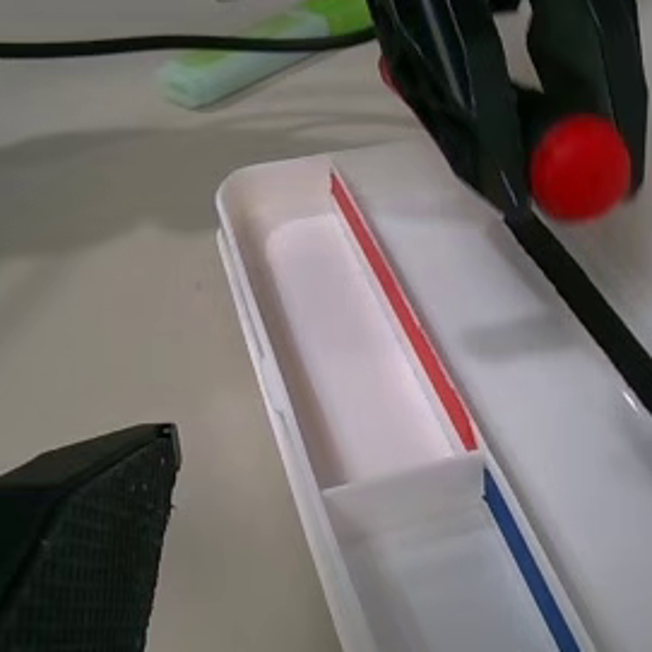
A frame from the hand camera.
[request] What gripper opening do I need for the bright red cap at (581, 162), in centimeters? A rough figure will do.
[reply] Approximately 2 cm.
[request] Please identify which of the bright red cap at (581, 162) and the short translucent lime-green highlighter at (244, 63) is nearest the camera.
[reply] That would be the bright red cap.
